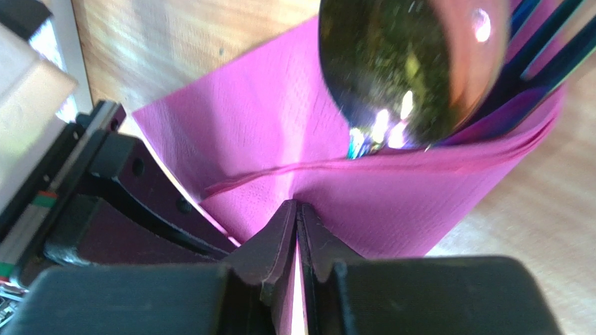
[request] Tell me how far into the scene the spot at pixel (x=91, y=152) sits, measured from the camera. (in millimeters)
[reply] about 121 mm
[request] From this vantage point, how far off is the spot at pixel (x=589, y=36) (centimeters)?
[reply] about 6.4 cm
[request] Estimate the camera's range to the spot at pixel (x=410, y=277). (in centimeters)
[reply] about 3.3 cm
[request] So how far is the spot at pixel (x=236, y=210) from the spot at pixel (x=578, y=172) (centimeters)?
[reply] about 14.1 cm
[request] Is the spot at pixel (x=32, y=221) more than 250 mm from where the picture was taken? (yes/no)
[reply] no
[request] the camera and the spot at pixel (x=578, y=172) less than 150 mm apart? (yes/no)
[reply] yes
